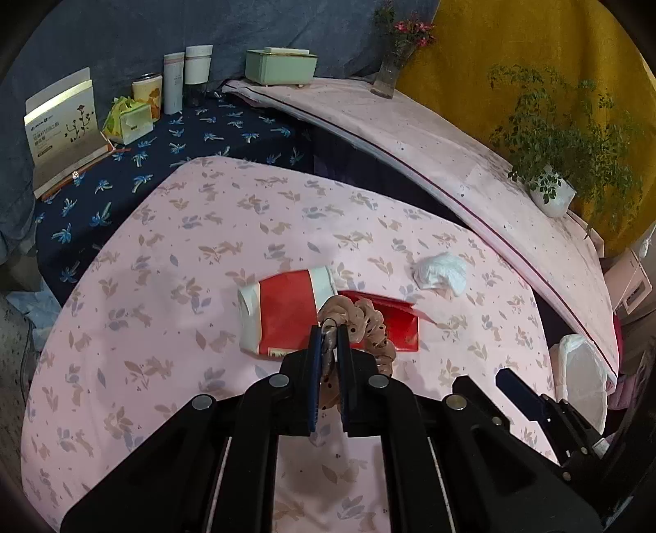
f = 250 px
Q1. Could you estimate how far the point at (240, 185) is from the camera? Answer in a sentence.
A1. From the lens, the point at (240, 185) is about 14 inches away.

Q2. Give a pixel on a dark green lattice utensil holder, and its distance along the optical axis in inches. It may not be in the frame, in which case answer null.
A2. null

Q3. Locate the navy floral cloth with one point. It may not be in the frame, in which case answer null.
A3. (135, 176)

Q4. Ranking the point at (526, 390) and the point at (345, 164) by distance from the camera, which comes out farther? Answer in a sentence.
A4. Comparing the point at (526, 390) with the point at (345, 164), the object at greater depth is the point at (345, 164).

